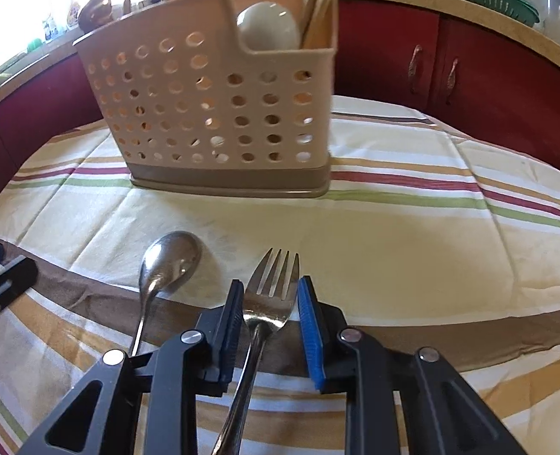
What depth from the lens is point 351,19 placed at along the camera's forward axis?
0.405 meters

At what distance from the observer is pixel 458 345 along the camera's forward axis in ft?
0.358

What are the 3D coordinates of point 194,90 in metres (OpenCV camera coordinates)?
(-0.050, -0.082, 0.134)

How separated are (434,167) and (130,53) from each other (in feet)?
0.836

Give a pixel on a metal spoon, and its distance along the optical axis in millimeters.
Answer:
[168,268], 144 millimeters

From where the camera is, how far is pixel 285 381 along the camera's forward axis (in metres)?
0.109

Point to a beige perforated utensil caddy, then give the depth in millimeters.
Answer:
[213, 110], 145 millimeters

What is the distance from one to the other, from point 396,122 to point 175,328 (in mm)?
298

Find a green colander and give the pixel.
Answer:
[495,0]

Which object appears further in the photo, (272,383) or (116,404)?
(272,383)

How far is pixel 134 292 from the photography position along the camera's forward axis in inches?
5.63

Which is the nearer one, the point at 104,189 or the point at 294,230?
the point at 294,230

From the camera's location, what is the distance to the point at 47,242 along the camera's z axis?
0.174 metres

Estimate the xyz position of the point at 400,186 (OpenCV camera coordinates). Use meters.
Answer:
(0.096, -0.032, 0.191)

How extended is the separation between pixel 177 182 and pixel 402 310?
0.615 ft

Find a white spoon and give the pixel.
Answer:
[269, 27]

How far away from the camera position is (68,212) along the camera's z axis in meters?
0.198

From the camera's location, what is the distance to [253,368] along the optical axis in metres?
0.094

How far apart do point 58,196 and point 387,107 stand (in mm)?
439

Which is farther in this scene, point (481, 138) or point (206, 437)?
point (481, 138)

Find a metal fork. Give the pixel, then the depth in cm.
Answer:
[266, 295], 11.3 cm

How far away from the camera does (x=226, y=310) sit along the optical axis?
93mm
